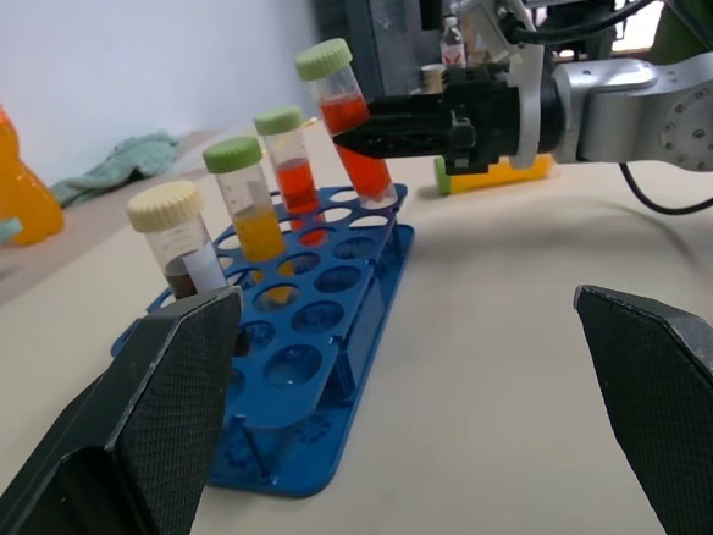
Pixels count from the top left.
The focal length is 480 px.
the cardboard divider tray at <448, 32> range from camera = not in view
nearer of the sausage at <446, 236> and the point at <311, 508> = not found
measured distance the point at <413, 347> to the point at <364, 123> = 6 inches
estimated depth of the point at <552, 139> = 12 inches
